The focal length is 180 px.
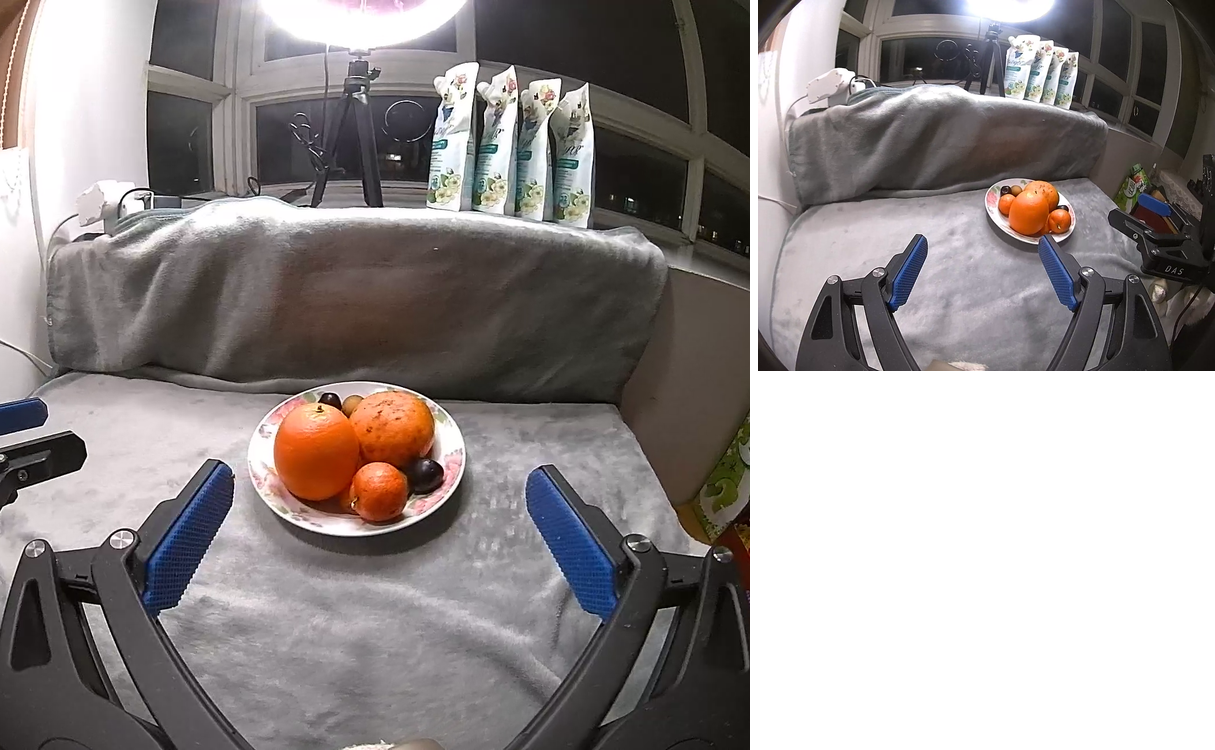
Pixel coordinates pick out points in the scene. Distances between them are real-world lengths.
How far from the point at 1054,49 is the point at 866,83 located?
0.566m

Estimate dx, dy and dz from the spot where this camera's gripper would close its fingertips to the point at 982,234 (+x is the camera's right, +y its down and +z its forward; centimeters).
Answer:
(-0.2, 4.0, 16.0)

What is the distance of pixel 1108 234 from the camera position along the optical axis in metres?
0.302

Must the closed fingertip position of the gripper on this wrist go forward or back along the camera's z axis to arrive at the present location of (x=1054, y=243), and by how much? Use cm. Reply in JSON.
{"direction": "back", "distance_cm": 3.0}

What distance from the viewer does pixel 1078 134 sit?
0.395 metres

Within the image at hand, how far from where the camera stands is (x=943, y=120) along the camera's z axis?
0.292 metres

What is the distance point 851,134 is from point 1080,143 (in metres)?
0.527

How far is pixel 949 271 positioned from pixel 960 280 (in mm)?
20

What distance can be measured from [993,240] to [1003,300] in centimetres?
10.7

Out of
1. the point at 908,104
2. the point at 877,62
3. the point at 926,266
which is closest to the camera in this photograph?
the point at 926,266

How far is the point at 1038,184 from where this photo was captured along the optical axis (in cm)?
32.3

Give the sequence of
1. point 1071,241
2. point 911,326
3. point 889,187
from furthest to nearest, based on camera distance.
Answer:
point 889,187 > point 1071,241 > point 911,326

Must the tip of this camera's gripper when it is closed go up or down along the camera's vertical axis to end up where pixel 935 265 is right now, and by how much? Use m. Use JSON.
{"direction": "down", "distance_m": 0.075}

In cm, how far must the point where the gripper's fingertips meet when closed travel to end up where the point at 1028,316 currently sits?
14.7

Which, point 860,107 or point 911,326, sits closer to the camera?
point 911,326

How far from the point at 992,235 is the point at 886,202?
0.716 feet

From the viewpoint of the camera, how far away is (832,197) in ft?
0.903

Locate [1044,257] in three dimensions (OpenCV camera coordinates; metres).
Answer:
(0.040, 0.044, 0.104)

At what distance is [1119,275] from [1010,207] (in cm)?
24.5

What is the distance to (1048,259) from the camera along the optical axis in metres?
0.098

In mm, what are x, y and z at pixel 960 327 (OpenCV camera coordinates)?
(-28, 164, 160)

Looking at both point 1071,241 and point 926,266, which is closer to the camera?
point 926,266

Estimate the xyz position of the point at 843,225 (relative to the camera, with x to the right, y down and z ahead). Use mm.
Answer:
(-262, 67, 248)

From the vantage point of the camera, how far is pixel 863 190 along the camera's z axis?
29.5 centimetres

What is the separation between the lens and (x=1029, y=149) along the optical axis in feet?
1.244

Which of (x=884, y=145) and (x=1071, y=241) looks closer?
(x=884, y=145)

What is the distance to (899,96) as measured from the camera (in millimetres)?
253
